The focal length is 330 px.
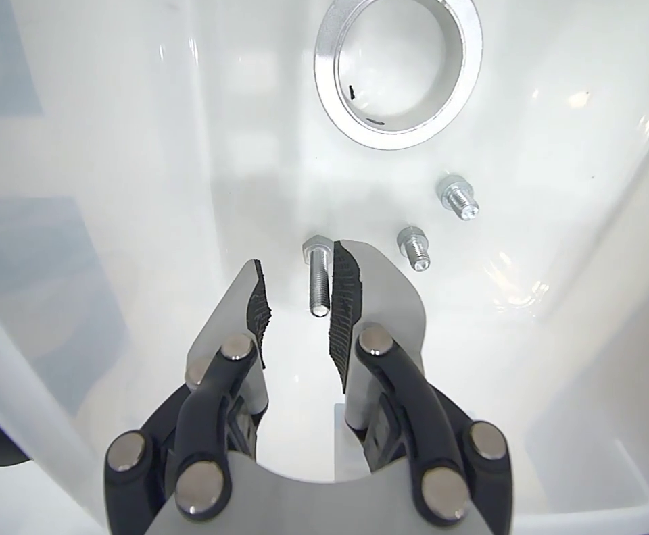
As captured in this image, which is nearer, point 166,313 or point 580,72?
point 580,72

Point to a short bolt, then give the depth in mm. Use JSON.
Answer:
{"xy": [415, 246], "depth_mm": 136}

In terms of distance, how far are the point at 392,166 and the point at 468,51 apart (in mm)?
45

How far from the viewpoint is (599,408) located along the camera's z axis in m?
0.19

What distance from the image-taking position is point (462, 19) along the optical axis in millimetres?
88

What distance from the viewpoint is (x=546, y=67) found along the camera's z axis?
10.4cm

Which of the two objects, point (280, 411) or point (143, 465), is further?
point (280, 411)

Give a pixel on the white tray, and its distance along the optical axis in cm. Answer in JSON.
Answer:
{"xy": [113, 126], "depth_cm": 11.7}

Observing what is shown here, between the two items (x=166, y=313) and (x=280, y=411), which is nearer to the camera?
(x=166, y=313)

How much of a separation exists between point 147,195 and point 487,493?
5.84 inches

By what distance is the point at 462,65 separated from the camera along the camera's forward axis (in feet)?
0.31

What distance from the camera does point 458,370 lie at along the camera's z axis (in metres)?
0.20

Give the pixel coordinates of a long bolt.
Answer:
(317, 283)

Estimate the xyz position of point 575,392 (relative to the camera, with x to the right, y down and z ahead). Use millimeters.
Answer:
(171, 86, 212)

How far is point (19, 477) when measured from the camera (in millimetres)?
1980

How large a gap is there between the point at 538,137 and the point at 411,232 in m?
0.06

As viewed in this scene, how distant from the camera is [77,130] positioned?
118mm

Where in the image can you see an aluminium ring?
(398, 54)

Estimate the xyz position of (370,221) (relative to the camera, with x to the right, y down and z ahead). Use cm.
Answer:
(1.8, -1.9, 14.1)

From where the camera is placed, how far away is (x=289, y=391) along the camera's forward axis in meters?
0.22

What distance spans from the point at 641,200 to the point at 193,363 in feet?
0.61
